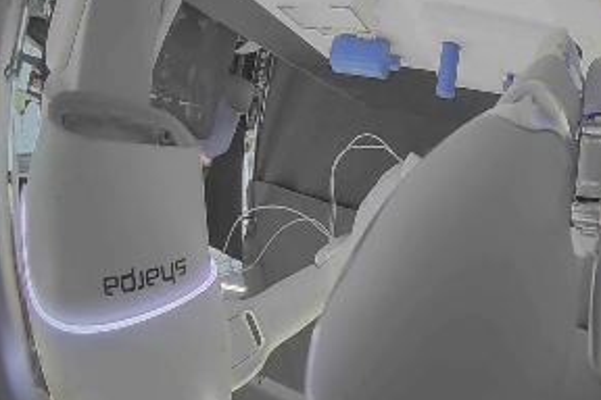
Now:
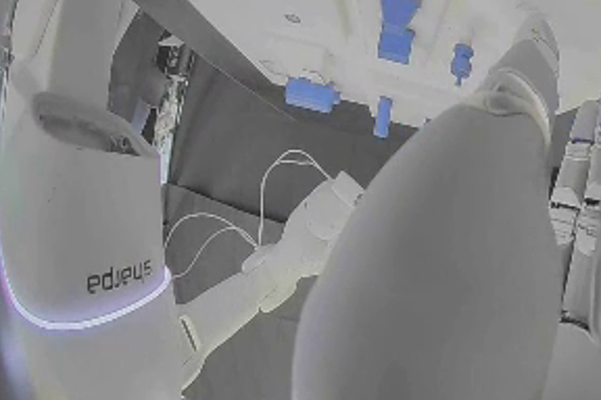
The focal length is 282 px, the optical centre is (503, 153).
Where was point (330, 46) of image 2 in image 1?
out of view
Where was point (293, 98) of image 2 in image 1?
[340, 65]
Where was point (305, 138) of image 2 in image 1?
[379, 123]
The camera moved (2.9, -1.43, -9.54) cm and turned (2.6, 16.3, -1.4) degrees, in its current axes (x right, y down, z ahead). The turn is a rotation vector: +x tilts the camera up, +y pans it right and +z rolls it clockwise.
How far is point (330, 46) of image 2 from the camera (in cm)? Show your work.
Same point in image 1: out of view, so can't triangulate
Depth ≈ 22.5 cm
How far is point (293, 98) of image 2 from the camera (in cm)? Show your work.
Same point in image 1: (340, 65)
Lens distortion: too large to triangulate
Depth ≈ 29.4 cm
